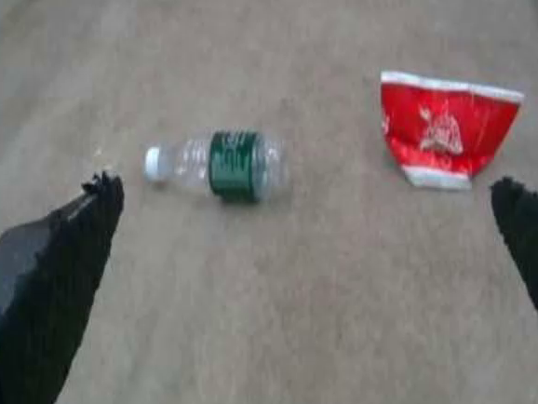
What's the actual width across the green label at pixel (x=232, y=182)? (Unit: cm)
5.0
If you stretched a string from the green label at pixel (x=232, y=182) straight to the red-white snack bag at pixel (x=446, y=127), how long would it be? (Unit: cm)
25.2
Looking at this photo, what's the depth of the green label at pixel (x=232, y=182)? (Unit: cm)
52.4
What size is the red-white snack bag at pixel (x=446, y=127) along its longest edge? (Unit: cm)
13.9
If I'm looking through this camera, how far away is the red-white snack bag at pixel (x=446, y=127)? (Unit: cm)
52.7
